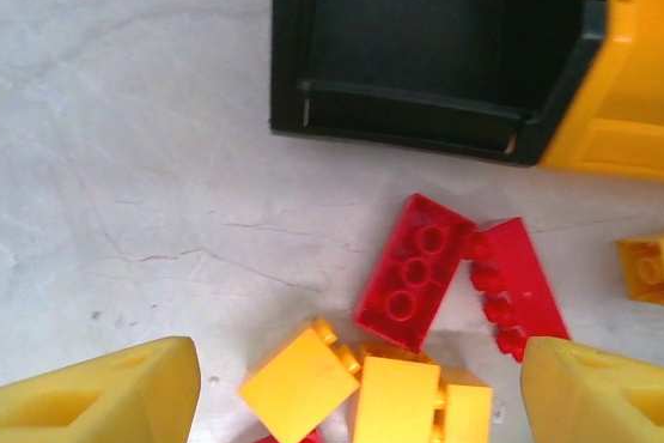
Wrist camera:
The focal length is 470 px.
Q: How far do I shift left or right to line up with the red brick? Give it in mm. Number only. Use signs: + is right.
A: 25
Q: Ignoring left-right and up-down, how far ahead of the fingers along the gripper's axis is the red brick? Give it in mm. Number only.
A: 105
